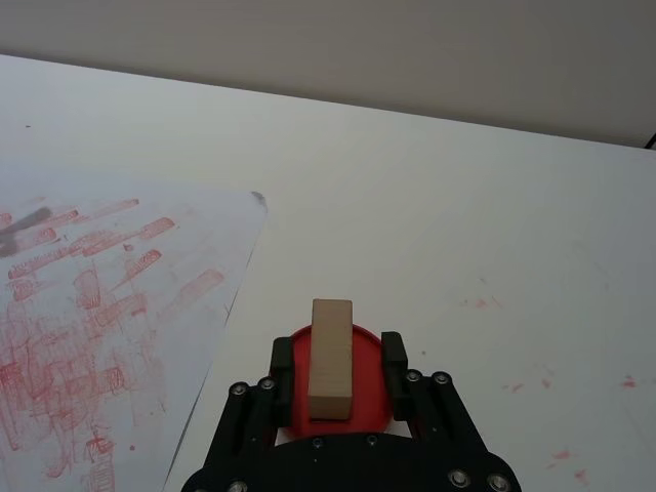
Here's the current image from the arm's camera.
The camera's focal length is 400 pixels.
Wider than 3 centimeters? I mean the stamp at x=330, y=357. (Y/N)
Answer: N
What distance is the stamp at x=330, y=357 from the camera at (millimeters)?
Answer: roughly 158 millimeters
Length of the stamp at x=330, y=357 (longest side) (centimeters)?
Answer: roughly 4.7 centimeters
